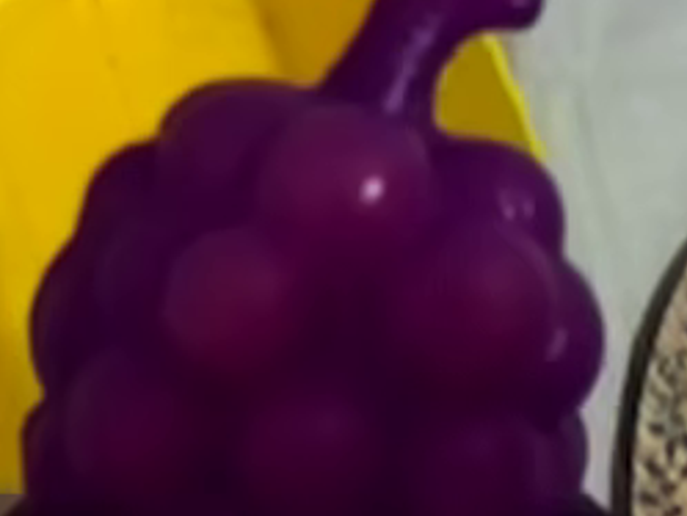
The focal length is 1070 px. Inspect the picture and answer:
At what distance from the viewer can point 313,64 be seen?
0.40 m

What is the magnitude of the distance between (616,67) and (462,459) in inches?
14.17

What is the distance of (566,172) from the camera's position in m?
0.42

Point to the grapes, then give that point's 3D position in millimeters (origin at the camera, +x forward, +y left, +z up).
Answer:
(310,395), at (104, 3, -13)

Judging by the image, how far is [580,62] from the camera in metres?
0.43

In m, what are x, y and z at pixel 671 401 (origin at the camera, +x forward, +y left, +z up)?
(0.386, -0.124, -0.053)

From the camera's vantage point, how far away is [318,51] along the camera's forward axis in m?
0.40

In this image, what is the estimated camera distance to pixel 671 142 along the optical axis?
1.404ft

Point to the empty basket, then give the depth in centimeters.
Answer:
[64, 89], 39.7 centimeters

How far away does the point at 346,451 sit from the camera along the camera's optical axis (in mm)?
103

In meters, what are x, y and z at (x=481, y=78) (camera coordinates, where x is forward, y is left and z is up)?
(0.306, -0.040, 0.052)

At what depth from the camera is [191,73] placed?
40.4 cm

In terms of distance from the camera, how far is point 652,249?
1.357ft
